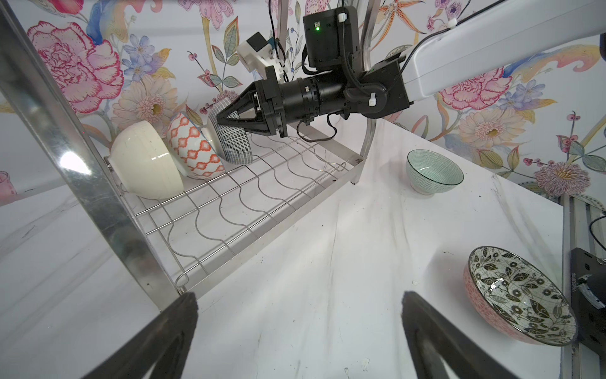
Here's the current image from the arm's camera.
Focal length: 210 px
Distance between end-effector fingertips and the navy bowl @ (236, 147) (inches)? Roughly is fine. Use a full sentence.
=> The gap between the jaw tips and the navy bowl @ (236, 147) is about 12 inches.
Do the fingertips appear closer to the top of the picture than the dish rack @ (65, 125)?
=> No.
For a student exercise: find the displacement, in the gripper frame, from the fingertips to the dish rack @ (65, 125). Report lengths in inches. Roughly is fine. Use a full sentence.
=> To touch the dish rack @ (65, 125), the robot must shift its gripper 6 inches left, 2 inches up and 3 inches forward.
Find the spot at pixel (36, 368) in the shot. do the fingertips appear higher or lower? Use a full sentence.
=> In the shot, the fingertips appear higher than the spot at pixel (36, 368).
